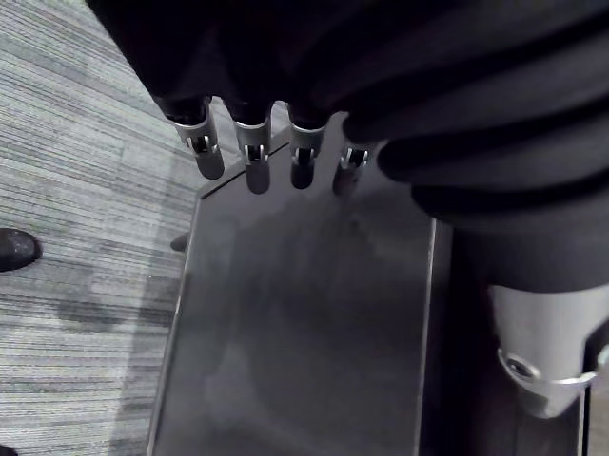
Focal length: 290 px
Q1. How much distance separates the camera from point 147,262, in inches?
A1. 22.4 in

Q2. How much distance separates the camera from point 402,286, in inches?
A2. 4.5 in

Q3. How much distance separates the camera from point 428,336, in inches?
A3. 4.1 in

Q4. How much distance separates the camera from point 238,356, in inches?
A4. 8.4 in

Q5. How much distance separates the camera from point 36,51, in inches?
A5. 19.1 in

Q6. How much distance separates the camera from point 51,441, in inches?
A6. 18.2 in

